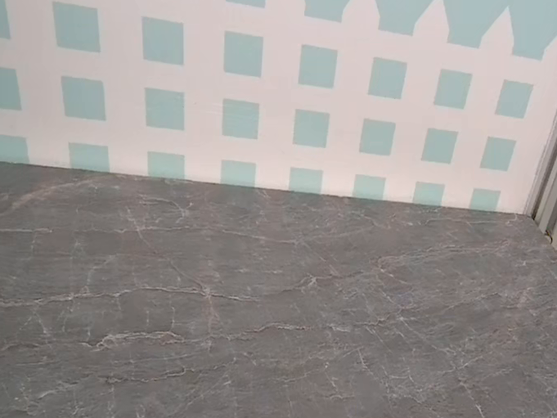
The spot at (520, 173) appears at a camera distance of 52cm.
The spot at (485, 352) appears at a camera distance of 32cm.
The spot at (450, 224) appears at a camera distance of 46cm.
